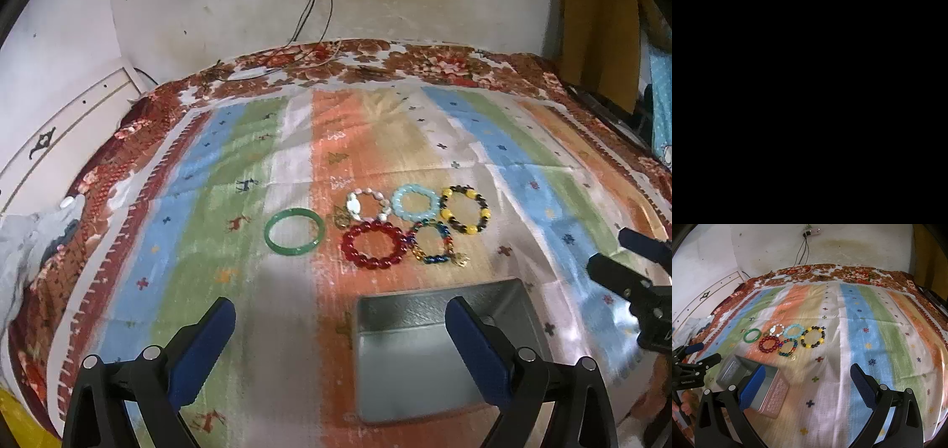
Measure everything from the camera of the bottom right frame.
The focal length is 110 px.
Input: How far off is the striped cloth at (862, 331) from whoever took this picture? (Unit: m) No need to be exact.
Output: 0.31 m.
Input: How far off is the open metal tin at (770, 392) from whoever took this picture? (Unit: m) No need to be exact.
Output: 0.15 m.
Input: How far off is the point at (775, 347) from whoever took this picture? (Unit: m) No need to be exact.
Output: 0.29 m.
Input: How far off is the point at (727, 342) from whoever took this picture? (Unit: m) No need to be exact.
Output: 0.34 m.
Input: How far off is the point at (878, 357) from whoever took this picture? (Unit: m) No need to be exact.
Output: 0.23 m.
